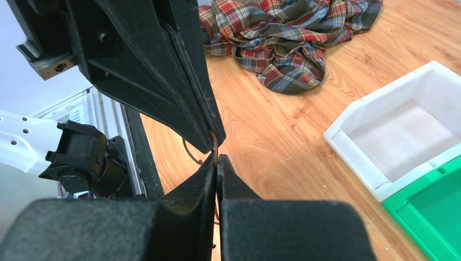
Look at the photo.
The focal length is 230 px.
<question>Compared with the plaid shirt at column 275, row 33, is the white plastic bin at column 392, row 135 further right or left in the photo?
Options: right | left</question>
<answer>right</answer>
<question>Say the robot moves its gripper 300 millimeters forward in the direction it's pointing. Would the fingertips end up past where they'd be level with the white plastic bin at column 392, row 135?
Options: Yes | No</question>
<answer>Yes</answer>
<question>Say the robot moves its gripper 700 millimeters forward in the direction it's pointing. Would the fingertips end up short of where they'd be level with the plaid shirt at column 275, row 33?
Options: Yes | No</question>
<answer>No</answer>
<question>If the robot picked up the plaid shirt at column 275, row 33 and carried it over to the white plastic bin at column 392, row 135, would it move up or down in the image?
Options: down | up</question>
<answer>down</answer>
